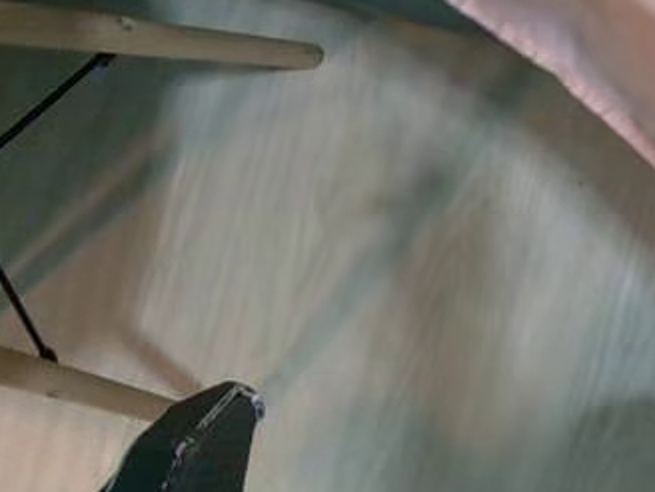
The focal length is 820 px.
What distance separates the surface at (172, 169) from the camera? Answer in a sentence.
In camera coordinates, the surface at (172, 169) has a depth of 77.6 cm.

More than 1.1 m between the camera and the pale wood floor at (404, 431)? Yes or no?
no

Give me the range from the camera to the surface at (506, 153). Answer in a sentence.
Along the camera's viewing axis, the surface at (506, 153) is 65.5 cm out.

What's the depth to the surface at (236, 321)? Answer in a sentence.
The surface at (236, 321) has a depth from the camera of 74.2 cm.

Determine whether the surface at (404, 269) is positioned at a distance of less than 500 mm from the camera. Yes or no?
no

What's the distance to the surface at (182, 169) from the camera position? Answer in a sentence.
The camera sees the surface at (182, 169) at a depth of 77.2 cm.

